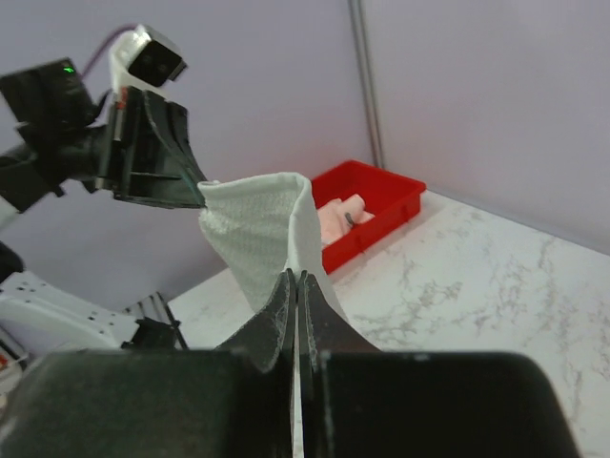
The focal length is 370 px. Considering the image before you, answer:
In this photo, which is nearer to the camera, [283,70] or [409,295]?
[409,295]

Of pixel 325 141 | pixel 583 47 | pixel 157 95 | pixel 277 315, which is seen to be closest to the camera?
pixel 277 315

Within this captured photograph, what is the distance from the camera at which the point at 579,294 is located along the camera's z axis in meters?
0.615

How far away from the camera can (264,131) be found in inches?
36.21

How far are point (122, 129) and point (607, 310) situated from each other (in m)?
0.717

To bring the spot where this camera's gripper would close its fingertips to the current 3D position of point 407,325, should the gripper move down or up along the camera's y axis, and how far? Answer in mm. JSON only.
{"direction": "down", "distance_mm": 147}

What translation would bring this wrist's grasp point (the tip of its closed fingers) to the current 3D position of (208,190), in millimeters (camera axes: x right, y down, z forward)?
(-72, -51, 140)

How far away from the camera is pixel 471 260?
0.742 metres

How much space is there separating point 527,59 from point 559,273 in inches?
14.87

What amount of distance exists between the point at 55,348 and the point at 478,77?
3.502 ft

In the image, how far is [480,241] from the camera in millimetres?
779

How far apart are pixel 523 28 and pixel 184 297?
85.7 cm

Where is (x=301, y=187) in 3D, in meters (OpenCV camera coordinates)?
(-0.001, -0.026, 0.233)

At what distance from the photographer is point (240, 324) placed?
0.756m

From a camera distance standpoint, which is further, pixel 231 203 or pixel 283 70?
pixel 283 70

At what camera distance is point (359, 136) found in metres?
1.079

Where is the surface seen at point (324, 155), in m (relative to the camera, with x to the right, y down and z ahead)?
(0.059, -0.209, 1.040)

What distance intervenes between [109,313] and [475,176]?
0.795 meters

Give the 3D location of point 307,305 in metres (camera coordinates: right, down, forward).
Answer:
(0.001, 0.022, 0.108)

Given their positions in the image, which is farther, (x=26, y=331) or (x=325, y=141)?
(x=325, y=141)

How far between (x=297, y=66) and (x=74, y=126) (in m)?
0.643

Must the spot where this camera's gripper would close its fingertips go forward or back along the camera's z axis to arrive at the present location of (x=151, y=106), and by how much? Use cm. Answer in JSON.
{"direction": "forward", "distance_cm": 17.9}

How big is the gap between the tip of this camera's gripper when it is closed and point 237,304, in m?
0.690

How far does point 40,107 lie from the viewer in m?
0.353

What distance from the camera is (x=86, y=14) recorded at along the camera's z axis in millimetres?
657

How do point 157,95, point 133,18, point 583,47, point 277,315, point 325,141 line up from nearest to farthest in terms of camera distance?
point 277,315 → point 157,95 → point 583,47 → point 133,18 → point 325,141

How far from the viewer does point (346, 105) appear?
1015mm
